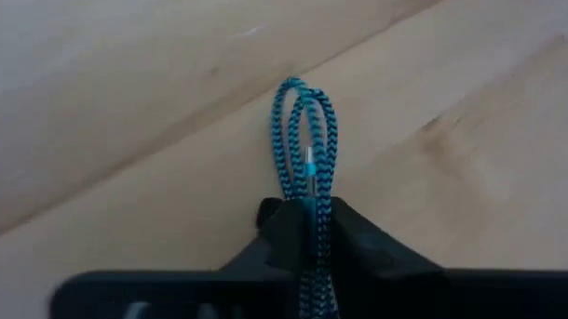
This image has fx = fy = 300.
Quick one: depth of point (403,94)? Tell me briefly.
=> Approximately 5.1 in.
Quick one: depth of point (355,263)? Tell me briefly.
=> Approximately 2.7 in.
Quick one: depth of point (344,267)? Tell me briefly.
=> Approximately 3.1 in.
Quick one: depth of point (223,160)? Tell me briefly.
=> Approximately 4.4 in.
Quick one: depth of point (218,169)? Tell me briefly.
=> Approximately 4.4 in.
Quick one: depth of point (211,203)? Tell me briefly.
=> Approximately 4.3 in.
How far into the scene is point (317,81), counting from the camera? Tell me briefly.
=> Looks like 4.9 in.
